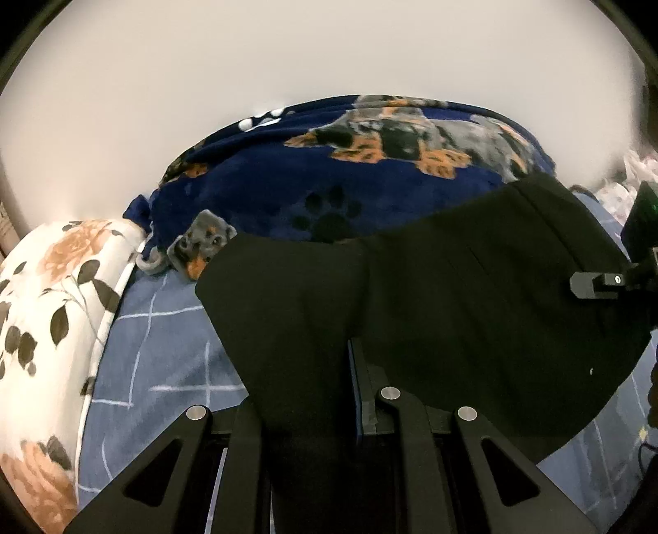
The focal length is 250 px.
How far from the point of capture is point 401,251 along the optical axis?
0.174 metres

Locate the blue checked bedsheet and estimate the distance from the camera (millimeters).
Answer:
[165,356], 224 millimeters

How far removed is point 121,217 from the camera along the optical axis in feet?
1.160

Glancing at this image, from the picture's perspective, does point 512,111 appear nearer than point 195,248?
No

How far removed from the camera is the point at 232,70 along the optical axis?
27.7cm

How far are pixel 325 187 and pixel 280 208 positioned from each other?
55mm

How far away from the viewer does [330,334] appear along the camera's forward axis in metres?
0.125

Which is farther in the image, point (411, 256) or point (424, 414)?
point (411, 256)

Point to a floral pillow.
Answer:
[45,311]

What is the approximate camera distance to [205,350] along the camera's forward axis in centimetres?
22.5

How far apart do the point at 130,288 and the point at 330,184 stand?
0.336 m

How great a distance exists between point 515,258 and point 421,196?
158 mm

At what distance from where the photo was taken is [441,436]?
0.205 ft

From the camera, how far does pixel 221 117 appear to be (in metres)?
0.327

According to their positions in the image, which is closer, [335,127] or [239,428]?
[239,428]

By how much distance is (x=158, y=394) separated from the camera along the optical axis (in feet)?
0.618

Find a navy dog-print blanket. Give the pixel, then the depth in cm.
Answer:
[267,180], 26.8 cm

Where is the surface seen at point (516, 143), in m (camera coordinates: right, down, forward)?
(0.307, -0.222, 0.288)

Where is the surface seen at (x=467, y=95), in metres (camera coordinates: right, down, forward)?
(0.268, -0.355, 0.343)

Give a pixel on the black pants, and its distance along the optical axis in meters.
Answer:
(473, 295), 0.149 meters

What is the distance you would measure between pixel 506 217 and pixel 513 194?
34mm
